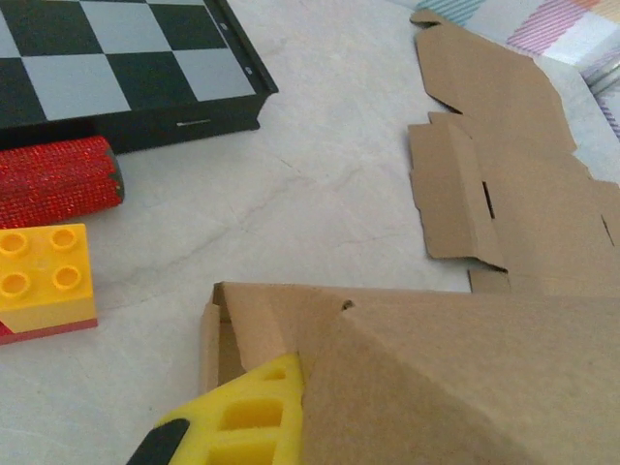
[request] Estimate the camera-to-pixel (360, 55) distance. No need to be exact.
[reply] 0.39 metres
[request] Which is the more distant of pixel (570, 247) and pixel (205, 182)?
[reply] pixel (570, 247)
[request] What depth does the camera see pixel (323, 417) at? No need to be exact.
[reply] 0.06 metres
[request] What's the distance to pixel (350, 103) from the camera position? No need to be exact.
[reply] 0.35 metres
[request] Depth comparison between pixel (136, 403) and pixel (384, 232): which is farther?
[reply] pixel (384, 232)
